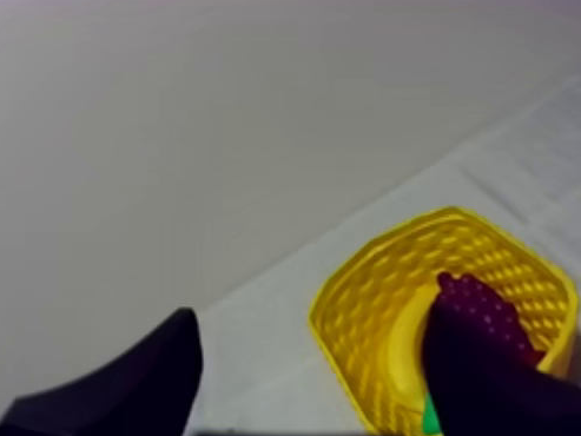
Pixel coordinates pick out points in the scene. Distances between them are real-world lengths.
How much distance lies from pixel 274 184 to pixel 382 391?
34.9 cm

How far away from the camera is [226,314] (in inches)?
25.87

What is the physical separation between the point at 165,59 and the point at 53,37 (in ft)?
0.513

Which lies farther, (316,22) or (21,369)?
(21,369)

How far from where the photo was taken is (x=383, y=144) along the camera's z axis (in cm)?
64.4

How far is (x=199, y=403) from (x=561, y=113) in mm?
652

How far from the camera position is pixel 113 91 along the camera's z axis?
0.547 m

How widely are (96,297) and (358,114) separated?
18.98 inches

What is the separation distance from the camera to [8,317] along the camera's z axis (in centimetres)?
64.8

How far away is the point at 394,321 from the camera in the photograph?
0.449 m

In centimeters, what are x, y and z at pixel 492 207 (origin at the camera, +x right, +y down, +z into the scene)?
(24.8, -1.3, 52.7)

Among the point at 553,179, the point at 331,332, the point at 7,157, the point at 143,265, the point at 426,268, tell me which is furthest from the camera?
the point at 143,265

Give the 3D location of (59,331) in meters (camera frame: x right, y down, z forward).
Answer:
(-0.388, 0.187, 0.678)

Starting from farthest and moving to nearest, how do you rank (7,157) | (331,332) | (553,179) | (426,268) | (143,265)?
(143,265) > (7,157) > (553,179) > (426,268) > (331,332)

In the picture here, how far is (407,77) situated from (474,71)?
0.363ft

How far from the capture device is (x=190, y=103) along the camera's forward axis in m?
0.574

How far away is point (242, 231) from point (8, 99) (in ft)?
1.269

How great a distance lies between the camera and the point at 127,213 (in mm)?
619

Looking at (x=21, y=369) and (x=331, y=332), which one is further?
(x=21, y=369)

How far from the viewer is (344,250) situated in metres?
0.624

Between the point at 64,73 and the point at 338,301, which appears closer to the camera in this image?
the point at 338,301

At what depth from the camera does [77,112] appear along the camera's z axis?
1.793 feet

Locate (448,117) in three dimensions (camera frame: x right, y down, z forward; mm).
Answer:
(233, -151, 642)
